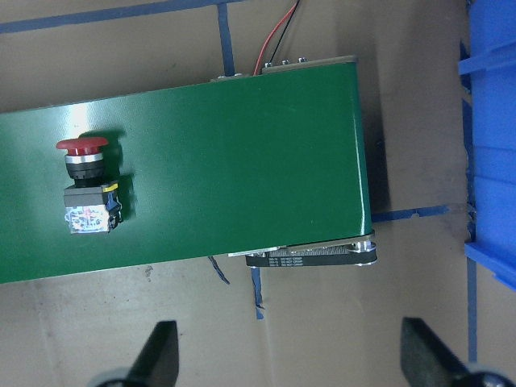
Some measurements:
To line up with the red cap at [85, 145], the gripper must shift left.
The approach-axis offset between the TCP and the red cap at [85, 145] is 6.1 inches.
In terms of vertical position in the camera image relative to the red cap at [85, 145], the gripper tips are further down.
